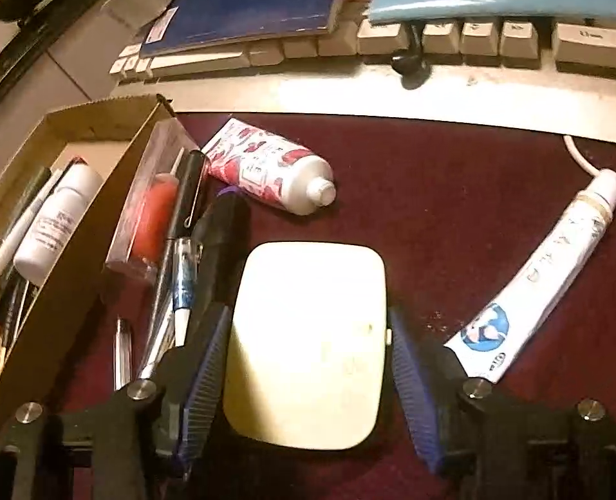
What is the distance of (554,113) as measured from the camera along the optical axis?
0.441 feet

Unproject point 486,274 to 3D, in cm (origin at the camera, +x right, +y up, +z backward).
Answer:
(6.0, -0.9, -12.4)

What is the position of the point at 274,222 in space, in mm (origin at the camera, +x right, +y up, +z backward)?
(-15, 12, -172)

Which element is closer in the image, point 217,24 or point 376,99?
point 376,99

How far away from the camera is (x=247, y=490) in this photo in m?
0.12

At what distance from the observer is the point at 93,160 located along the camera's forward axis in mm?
275

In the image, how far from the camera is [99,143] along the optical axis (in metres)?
0.29

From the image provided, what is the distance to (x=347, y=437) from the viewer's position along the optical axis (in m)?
0.10

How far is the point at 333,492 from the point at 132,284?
0.14 metres

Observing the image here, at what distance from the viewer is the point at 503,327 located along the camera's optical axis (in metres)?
0.11

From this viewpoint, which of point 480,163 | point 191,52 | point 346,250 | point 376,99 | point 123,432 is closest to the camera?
point 123,432

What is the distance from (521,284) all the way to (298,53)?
0.17 metres

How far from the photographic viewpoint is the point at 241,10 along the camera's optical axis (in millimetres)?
207

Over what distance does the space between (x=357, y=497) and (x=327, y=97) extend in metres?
0.18

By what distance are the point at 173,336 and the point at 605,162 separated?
183mm

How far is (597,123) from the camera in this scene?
123 mm

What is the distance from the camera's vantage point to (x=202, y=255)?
0.499 feet

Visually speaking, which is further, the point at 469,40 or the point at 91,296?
the point at 91,296

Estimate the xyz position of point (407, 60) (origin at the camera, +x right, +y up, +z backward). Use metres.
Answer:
(0.046, 0.086, -0.163)

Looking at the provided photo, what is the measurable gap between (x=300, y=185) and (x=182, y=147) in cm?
8.6

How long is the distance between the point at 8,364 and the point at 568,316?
0.763ft

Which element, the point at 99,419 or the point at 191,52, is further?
the point at 191,52

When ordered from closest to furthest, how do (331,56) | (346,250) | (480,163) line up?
1. (346,250)
2. (480,163)
3. (331,56)
